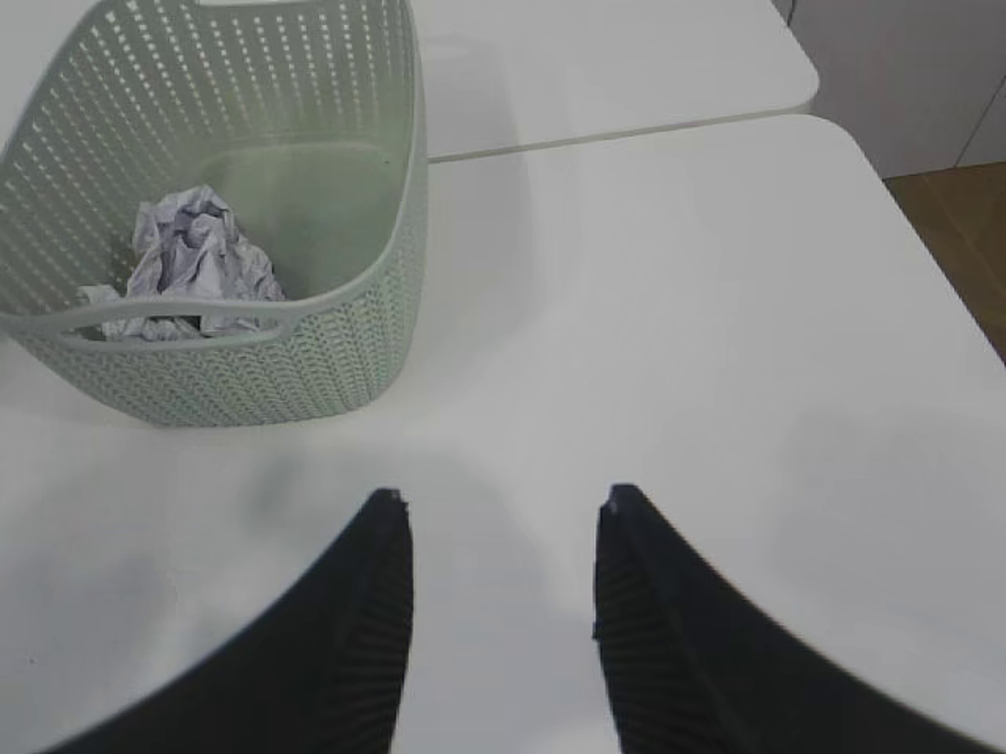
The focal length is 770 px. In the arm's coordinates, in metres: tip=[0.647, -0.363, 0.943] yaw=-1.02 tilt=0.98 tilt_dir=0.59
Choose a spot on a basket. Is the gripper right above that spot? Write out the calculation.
Basket: at (316, 362)
Where the gripper would land: (514, 677)
Error right in the picture ≈ -0.067 m
Error up in the picture ≈ 0.097 m
Picture right, in the arm's axes = (cos(yaw), sin(yaw)) = (cos(-1.02), sin(-1.02)) = (0.523, -0.852)
Picture up, in the arm's axes = (-sin(yaw), cos(yaw)) = (0.852, 0.523)
Move = error right × picture right + error up × picture up = -0.067 × (0.523, -0.852) + 0.097 × (0.852, 0.523) = (0.048, 0.108) m
New position = tip + move = (0.647, -0.363) + (0.048, 0.108) = (0.695, -0.255) m
Distance to move = √(0.048² + 0.108²) = 0.118 m
Lined up (within 0.02 m)? 0.118 ≥ 0.02, so no
